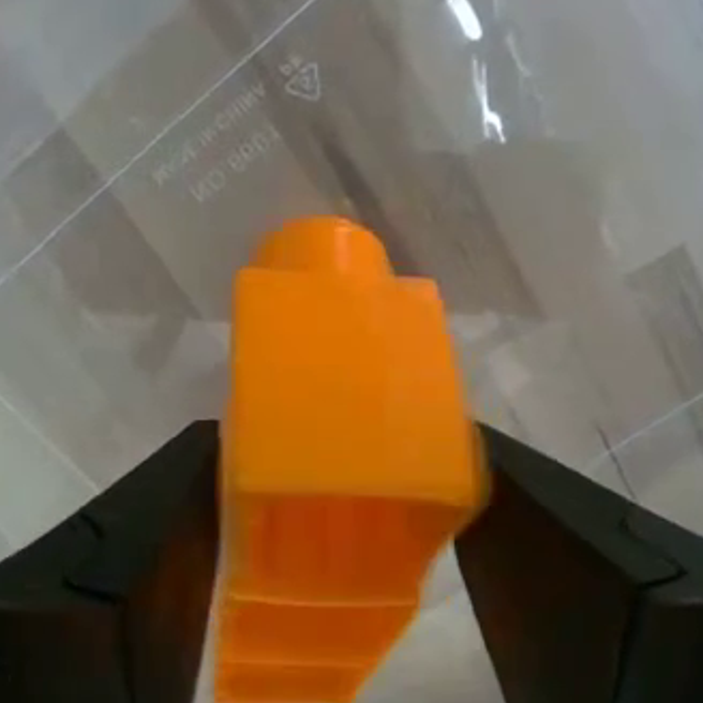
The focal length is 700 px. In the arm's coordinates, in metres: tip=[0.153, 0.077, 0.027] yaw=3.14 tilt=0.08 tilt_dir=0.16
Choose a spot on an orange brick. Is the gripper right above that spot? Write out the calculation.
Orange brick: pixel (348, 461)
Where the gripper would land: (348, 457)
Gap right in the image ≈ -0.001 m
Gap up in the image ≈ 0.012 m
Image right, in the arm's axes = (cos(yaw), sin(yaw)) = (cos(3.14), sin(3.14)) = (-1.000, 0.002)
Image up, in the arm's axes = (-sin(yaw), cos(yaw)) = (-0.002, -1.000)
Move = gap right × image right + gap up × image up = -0.001 × (-1.000, 0.002) + 0.012 × (-0.002, -1.000) = (0.001, -0.012) m
New position = tip + move = (0.153, 0.077) + (0.001, -0.012) = (0.154, 0.065) m
Distance to move = √(0.001² + (-0.012)²) = 0.012 m
Lined up (within 0.02 m)? 0.012 < 0.02, so yes
